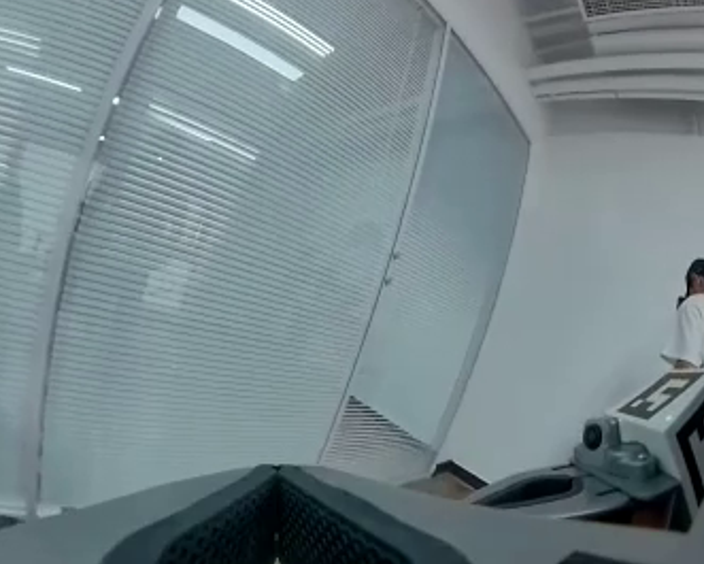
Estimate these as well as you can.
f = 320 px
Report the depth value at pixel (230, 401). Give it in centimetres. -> 96.0 cm
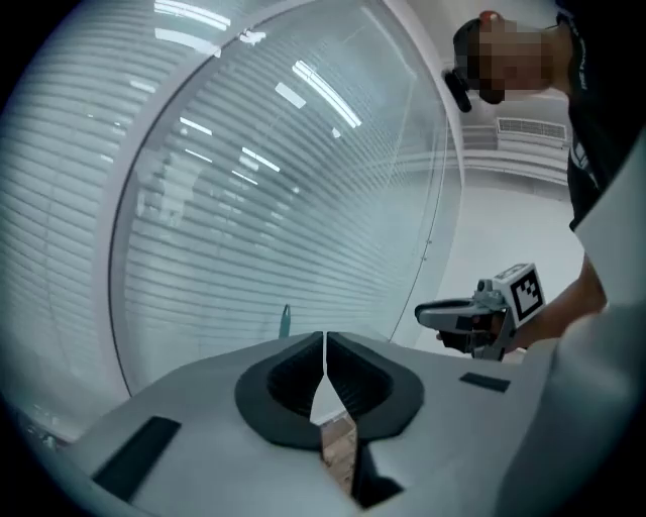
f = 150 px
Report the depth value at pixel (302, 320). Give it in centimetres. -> 38.6 cm
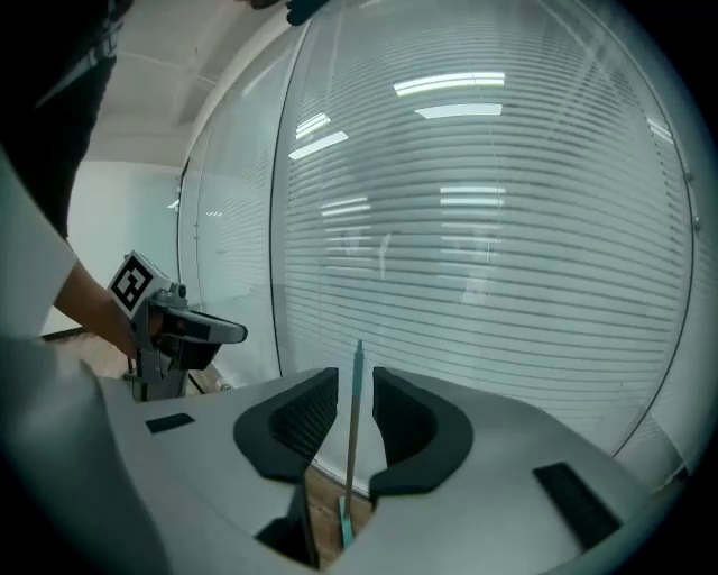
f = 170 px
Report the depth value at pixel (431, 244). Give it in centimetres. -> 28.3 cm
